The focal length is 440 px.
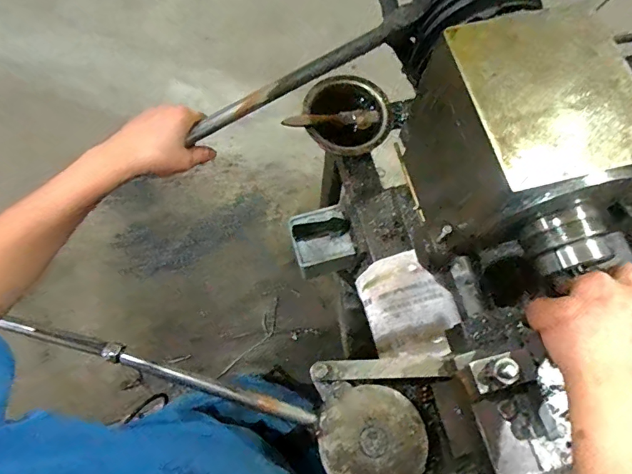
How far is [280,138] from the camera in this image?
4.946ft

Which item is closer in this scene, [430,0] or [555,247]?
[555,247]

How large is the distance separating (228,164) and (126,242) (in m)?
0.422

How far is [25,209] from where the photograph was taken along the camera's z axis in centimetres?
38.5

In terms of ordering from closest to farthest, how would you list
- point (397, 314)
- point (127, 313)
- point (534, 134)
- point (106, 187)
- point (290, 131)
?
point (534, 134)
point (106, 187)
point (397, 314)
point (127, 313)
point (290, 131)

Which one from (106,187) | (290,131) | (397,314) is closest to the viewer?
(106,187)

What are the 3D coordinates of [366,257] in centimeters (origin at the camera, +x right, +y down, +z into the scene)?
(8.0, 3.2, 68.5)

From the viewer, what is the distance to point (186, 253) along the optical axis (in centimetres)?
137.4

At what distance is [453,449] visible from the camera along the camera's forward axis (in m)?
0.422

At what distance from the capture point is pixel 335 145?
2.161 feet

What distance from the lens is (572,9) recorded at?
429mm

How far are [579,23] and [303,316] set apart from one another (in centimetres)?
107.3

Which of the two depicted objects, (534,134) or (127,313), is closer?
(534,134)

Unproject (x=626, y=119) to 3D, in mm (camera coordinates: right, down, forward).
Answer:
(271, -103, 383)

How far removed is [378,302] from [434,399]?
0.210m

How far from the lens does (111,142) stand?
42.4cm

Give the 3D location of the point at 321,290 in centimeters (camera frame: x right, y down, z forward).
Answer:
(1.9, 17.3, 141.9)

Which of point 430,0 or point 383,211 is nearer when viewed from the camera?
point 430,0

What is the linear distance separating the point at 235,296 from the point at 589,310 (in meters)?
1.091

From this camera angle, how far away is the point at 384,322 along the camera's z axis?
63.2 cm

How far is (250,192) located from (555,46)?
114.7 cm

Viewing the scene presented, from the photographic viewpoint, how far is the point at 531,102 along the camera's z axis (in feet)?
1.268

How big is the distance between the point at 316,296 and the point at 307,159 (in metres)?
0.486
